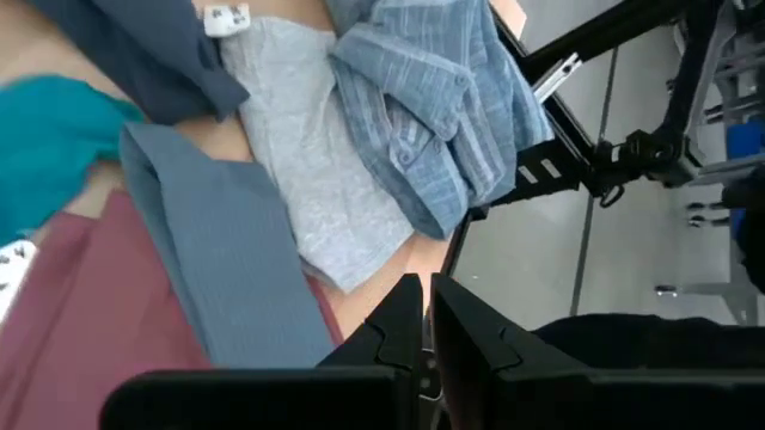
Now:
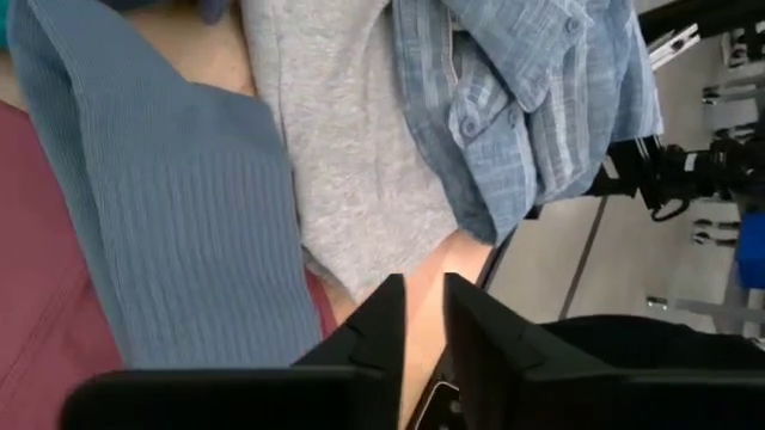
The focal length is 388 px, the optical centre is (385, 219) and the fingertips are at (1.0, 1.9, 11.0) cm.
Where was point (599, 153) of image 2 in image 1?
[510, 160]
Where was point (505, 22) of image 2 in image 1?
[413, 85]
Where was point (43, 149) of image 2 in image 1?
[141, 217]
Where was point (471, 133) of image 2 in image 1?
[407, 161]
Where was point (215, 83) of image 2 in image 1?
[228, 158]
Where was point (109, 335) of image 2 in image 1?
[186, 324]
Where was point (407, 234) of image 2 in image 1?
[374, 240]
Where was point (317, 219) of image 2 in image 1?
[306, 235]
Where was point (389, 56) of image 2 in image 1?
[342, 119]
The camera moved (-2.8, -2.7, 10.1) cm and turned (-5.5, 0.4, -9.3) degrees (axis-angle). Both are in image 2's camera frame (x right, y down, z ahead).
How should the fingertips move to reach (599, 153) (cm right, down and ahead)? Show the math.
Match in image 1: (510, 160)
Lens distortion: small
Corrected for the turn = (510, 160) rotated by (5.5, -0.4, 9.3) degrees = (520, 143)
Disparity in x = 520 - 599 = -79 px
Pixels from centre = 520 - 385 = 135 px
Depth = (focal length × move right - pixels from centre × move ahead) / disparity = (388 × (-2.8) - 135 × 10.1) / (-79) = (-1086.4 - 1363.5) / (-79) = -2449.9 / (-79) = 31.0 cm
Right of the camera = (x - centre x) × depth / focal length = (599 - 385) × 31.0 / 388 = 17.1 cm
Down from the camera = (y - centre y) × depth / focal length = (153 - 219) × 31.0 / 388 = -5.3 cm
From the fingertips = (right, down, depth) - fingertips = (17.1, -5.3, 31.0) - (1.0, 1.9, 11.0) = (16.1, -7.2, 20.0) cm
Between the fingers? no
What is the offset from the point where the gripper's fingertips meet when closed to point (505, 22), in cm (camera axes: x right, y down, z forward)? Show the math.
Match in image 1: (413, 85)
Lens distortion: small
Corrected for the turn = (413, 85) rotated by (5.5, -0.4, 9.3) degrees = (436, 48)
Disparity in x = 436 - 505 = -69 px
Pixels from centre = 436 - 385 = 51 px
Depth = (focal length × move right - pixels from centre × move ahead) / disparity = (388 × (-2.8) - 51 × 10.1) / (-69) = (-1086.4 - 515.1) / (-69) = -1601.5 / (-69) = 23.2 cm
Right of the camera = (x - centre x) × depth / focal length = (505 - 385) × 23.2 / 388 = 7.2 cm
Down from the camera = (y - centre y) × depth / focal length = (22 - 219) × 23.2 / 388 = -11.8 cm
From the fingertips = (right, down, depth) - fingertips = (7.2, -11.8, 23.2) - (1.0, 1.9, 11.0) = (6.2, -13.7, 12.2) cm
Between the fingers? no
